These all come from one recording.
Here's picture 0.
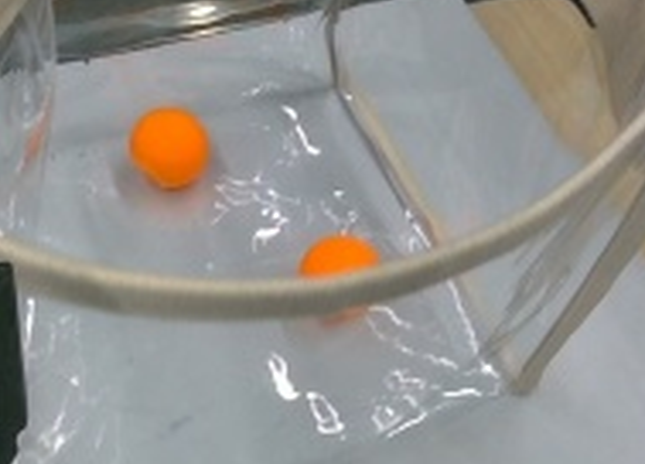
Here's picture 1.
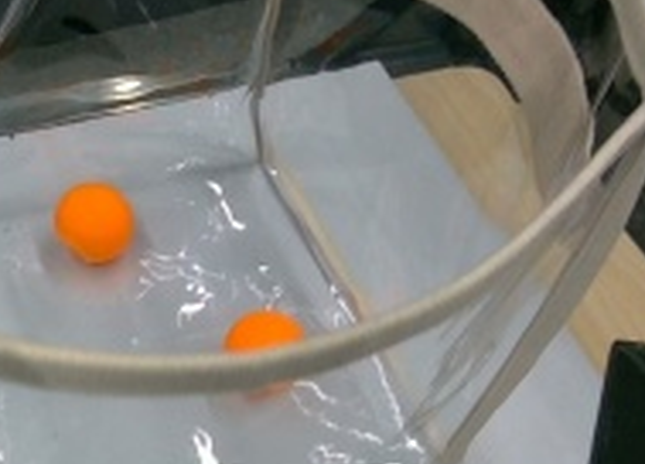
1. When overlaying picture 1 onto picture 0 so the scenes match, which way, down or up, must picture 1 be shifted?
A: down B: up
B
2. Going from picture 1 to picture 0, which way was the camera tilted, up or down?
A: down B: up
A
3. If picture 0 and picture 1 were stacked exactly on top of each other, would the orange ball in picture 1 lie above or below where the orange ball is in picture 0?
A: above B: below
B
